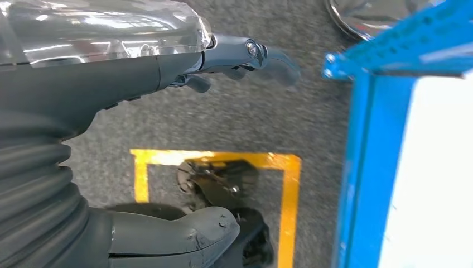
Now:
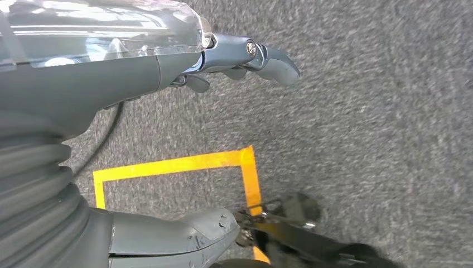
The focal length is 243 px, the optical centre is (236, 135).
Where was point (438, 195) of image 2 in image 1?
[332, 170]
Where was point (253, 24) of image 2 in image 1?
out of view
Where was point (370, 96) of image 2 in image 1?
[307, 77]
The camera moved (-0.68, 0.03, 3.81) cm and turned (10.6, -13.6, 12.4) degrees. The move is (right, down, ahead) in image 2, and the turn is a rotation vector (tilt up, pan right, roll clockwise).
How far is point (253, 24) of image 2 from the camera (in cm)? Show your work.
Match in image 1: out of view, so can't triangulate
Depth by eye ≈ 69.2 cm
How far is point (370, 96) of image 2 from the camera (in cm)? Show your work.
Match in image 1: (307, 77)
Lens distortion: small
With the camera's turn undone = (307, 77) rotated by (-10.6, 13.6, -12.4) degrees = (361, 98)
Disparity in x = 361 − 370 = -9 px, too small to triangulate
Depth by eye ≈ 60.8 cm
